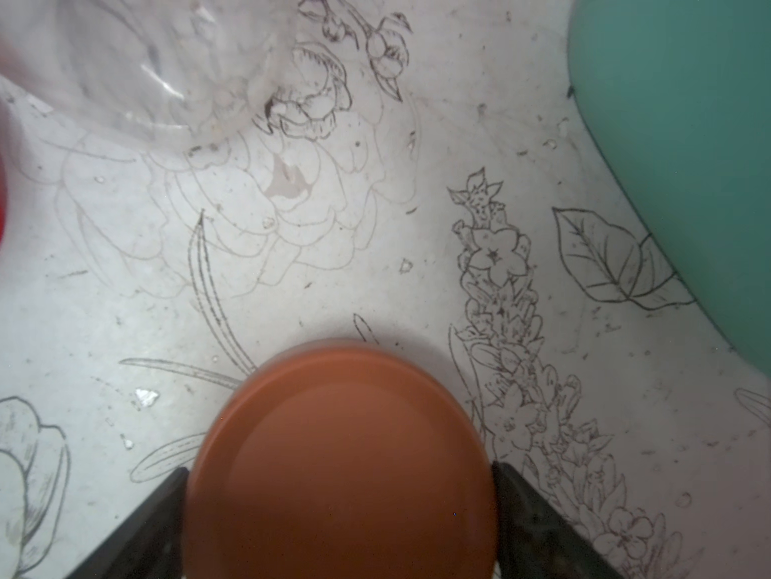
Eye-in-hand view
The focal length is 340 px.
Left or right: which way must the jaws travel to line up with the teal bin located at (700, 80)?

I'm going with right.

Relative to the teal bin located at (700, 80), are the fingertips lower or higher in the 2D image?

The fingertips are lower in the 2D image.

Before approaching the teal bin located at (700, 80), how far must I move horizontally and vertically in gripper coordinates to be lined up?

It's 0.085 m right and 0.094 m up in the gripper's frame.

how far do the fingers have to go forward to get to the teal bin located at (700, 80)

Close to 0.031 m.

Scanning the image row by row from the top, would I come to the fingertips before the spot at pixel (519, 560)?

Yes.

